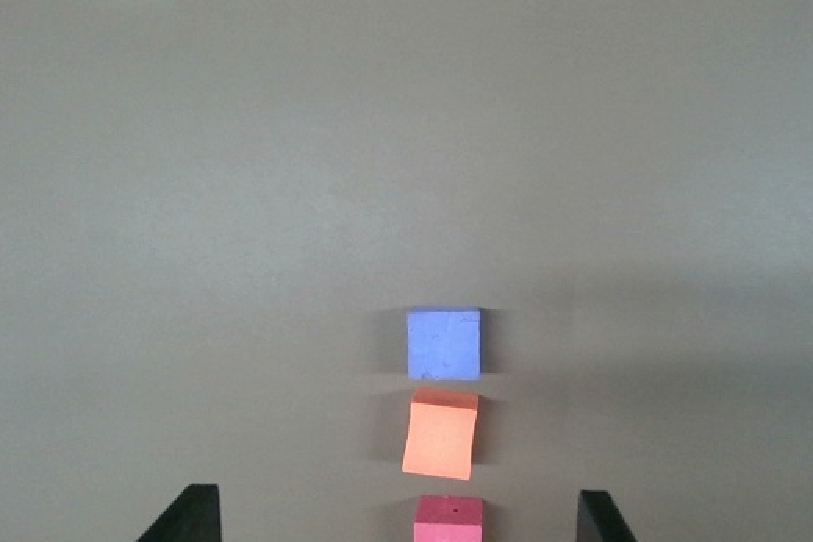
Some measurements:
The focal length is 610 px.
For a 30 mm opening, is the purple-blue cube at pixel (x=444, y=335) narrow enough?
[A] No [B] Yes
A
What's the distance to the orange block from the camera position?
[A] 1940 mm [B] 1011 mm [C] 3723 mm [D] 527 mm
D
